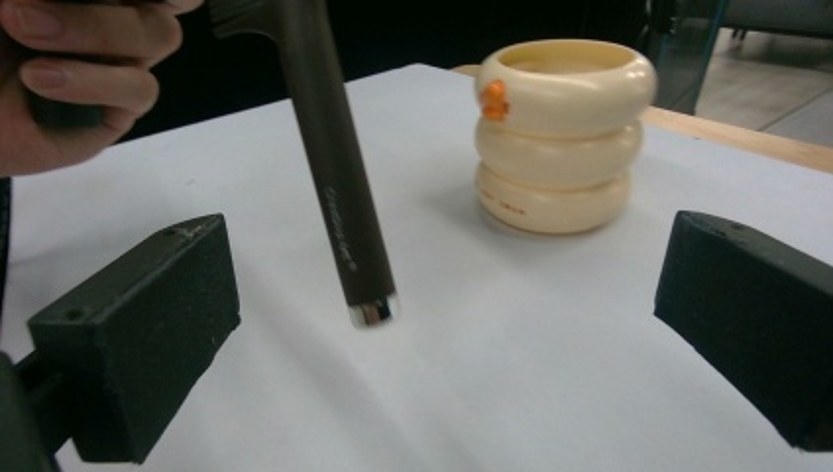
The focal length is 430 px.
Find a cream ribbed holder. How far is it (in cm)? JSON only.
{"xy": [564, 91], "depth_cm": 21.8}
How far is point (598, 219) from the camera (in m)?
0.27
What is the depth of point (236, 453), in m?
0.17
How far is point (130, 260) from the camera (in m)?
0.07
